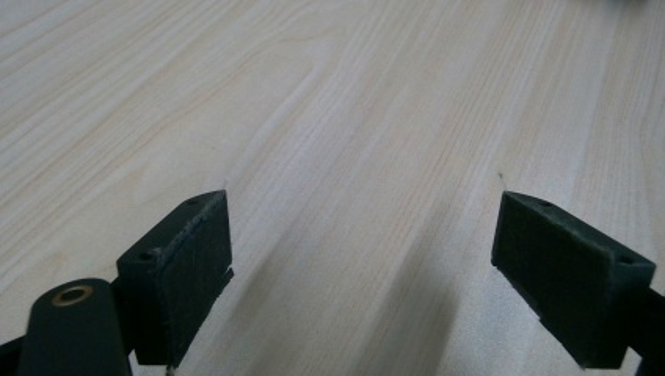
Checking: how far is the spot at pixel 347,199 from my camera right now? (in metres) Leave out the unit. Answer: 0.131
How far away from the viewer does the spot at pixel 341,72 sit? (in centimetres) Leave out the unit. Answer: 16.1
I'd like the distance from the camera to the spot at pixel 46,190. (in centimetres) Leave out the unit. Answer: 12.9
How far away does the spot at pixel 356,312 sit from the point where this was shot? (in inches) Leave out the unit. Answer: 4.4
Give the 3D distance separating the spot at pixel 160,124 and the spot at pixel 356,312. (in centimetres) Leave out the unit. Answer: 11.1
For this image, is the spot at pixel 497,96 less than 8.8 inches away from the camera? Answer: yes
